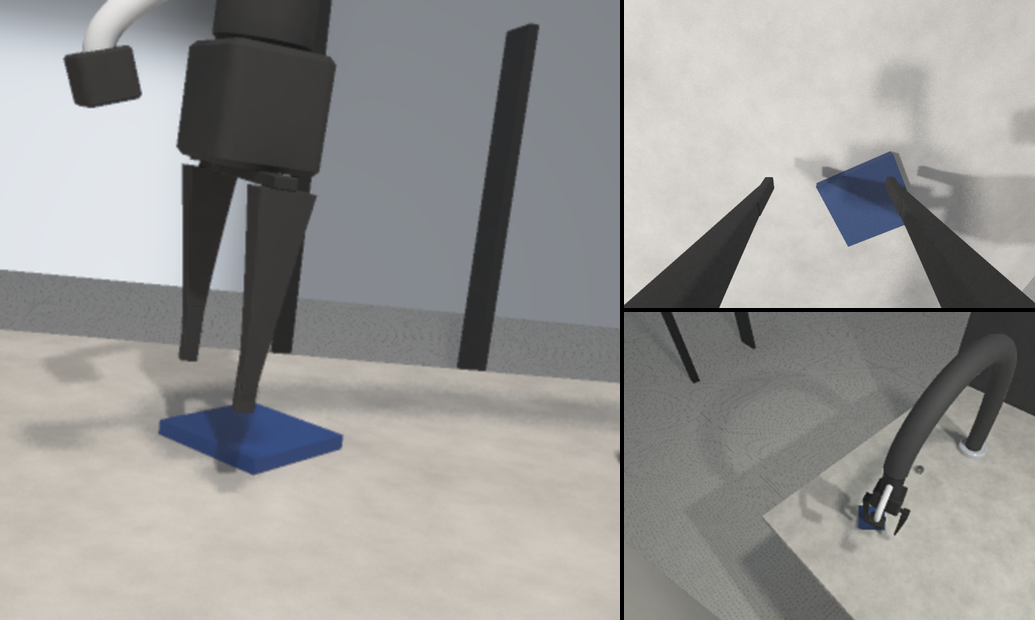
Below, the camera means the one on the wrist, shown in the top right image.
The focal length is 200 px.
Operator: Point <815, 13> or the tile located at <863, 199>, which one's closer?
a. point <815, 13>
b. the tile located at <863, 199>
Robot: a
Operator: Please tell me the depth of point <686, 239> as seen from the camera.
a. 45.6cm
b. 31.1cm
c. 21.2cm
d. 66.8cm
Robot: c
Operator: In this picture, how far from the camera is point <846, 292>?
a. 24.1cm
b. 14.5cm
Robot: a
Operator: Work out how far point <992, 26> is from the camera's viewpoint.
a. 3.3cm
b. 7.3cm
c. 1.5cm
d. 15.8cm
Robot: d
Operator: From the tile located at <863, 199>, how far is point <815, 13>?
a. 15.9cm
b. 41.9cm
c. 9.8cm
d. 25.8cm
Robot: a
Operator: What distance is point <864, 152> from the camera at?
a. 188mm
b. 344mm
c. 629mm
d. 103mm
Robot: a
